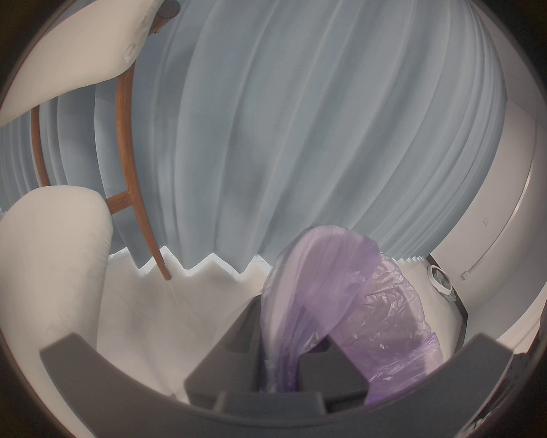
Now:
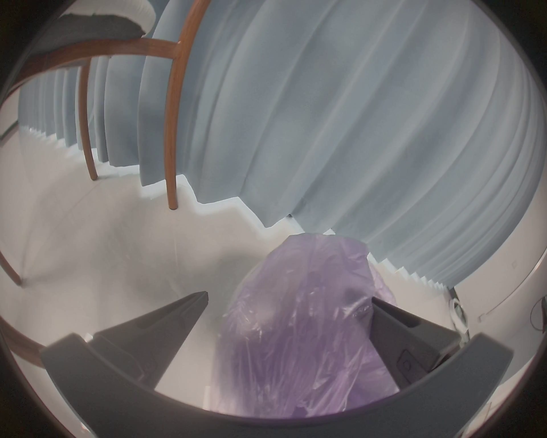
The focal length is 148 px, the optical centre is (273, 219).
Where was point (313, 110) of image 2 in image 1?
[248, 201]
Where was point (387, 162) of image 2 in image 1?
[316, 215]
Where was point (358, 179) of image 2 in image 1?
[297, 230]
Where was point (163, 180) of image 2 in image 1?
[151, 258]
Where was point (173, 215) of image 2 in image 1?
[169, 284]
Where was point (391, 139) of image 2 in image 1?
[315, 200]
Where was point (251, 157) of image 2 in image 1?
[214, 228]
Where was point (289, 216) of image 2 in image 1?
[257, 255]
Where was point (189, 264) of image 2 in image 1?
[195, 318]
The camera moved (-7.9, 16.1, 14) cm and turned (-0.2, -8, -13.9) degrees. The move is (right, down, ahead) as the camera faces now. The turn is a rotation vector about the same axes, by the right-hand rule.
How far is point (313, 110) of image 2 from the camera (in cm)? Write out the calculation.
Match in image 1: (248, 201)
Lens distortion: too large to triangulate
Depth by eye ≈ 24.8 cm
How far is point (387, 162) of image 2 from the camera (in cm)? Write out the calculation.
Match in image 1: (316, 215)
Lens distortion: too large to triangulate
Depth by eye ≈ 28.2 cm
